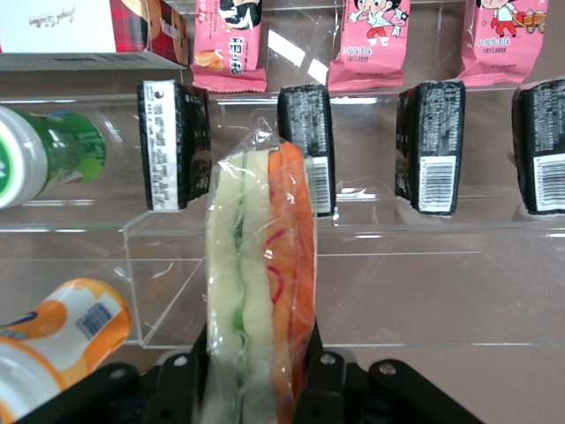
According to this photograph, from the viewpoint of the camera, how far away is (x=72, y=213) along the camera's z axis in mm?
330

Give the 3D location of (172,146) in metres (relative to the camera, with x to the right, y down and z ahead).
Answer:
(-0.064, -0.037, 0.191)

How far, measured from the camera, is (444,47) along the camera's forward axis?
0.303m

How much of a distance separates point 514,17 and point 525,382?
14.68 inches

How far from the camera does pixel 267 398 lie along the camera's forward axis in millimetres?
117

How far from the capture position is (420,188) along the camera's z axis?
0.192 metres

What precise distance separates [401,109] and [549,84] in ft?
0.248

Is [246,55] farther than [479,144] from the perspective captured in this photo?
No

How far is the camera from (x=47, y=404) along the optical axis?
0.298ft

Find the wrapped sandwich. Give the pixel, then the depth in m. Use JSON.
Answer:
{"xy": [262, 292], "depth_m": 0.131}

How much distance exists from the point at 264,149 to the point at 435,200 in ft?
0.333

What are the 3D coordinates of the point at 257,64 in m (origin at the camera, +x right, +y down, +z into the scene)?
(-0.022, -0.111, 0.254)

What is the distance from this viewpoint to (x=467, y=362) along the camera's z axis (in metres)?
0.375

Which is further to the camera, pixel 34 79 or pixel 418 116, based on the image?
pixel 34 79

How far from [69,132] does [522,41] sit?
0.317 meters

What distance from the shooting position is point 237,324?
12.6cm

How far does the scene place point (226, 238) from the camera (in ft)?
0.456

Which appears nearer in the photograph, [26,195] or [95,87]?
[26,195]
